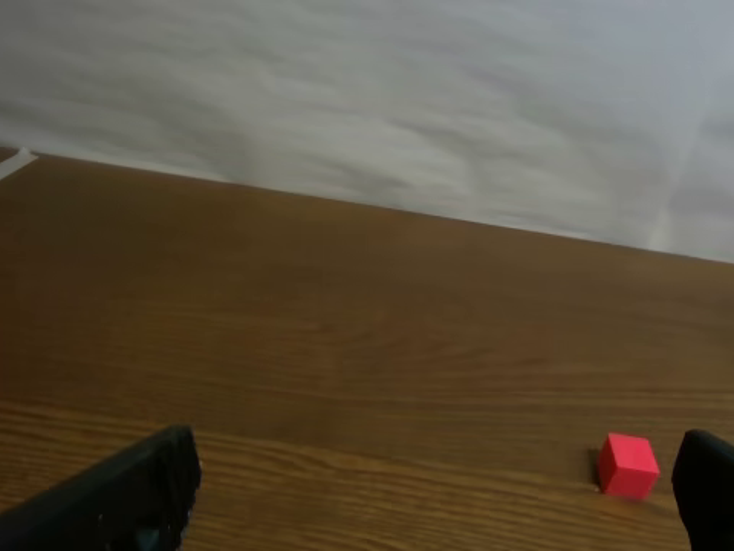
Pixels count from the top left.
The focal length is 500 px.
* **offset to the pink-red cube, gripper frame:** Right 4.3 inches / down 6.2 inches / forward 6.0 inches.
